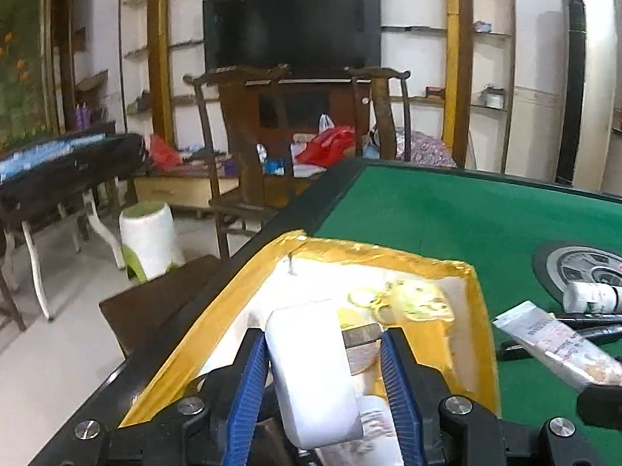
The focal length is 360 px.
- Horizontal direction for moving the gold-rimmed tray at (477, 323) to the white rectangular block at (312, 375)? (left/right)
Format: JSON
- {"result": "left"}
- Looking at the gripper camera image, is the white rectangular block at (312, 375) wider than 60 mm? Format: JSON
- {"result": false}
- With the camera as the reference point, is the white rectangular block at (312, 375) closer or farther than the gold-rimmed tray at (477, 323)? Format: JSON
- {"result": "closer"}
